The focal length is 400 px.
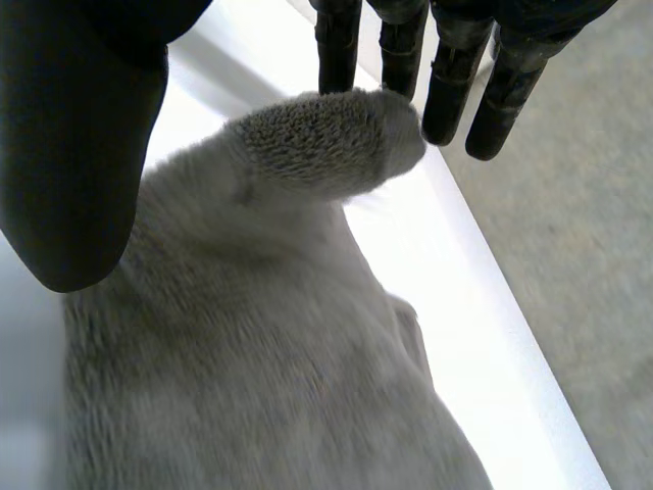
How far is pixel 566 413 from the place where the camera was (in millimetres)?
533

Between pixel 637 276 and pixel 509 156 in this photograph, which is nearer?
pixel 637 276

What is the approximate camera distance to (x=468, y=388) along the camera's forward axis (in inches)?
13.96

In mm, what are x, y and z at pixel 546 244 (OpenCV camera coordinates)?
(358, 5, 640)

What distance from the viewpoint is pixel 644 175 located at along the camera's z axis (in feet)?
1.879

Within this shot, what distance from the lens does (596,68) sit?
0.656m

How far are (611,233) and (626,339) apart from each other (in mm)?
152

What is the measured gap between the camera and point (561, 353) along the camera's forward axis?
586mm

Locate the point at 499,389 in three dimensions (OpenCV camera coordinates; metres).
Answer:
(0.178, 0.149, 0.403)

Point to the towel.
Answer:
(264, 347)

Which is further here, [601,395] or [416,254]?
[601,395]

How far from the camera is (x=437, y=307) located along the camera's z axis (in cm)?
39.6

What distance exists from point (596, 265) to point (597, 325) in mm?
86

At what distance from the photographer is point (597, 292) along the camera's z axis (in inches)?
22.64

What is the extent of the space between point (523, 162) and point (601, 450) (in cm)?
44.9

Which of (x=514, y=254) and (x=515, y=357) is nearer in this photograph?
(x=515, y=357)

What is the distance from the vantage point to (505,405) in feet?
1.289

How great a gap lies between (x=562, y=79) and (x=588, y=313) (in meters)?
0.404
